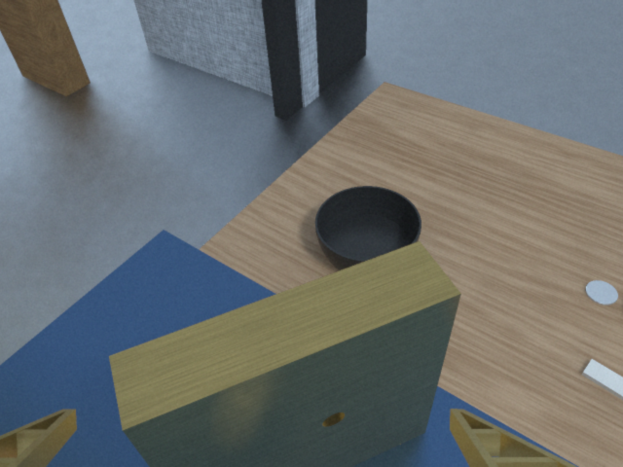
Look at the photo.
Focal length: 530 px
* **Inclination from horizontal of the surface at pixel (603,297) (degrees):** 1 degree
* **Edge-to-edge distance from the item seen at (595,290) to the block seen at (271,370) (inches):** 6.3 inches
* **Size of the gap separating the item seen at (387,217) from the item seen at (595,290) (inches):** 5.0 inches
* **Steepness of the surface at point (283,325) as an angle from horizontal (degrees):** 0 degrees
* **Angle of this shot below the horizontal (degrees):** 47 degrees
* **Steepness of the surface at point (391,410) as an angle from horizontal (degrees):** 90 degrees
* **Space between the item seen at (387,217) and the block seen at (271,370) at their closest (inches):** 3.4 inches
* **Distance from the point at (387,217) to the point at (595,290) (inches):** 6.5 inches
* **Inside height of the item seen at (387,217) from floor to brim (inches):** 1.0 inches
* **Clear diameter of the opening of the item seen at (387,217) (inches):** 3.1 inches
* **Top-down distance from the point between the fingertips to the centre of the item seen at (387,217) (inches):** 9.4 inches
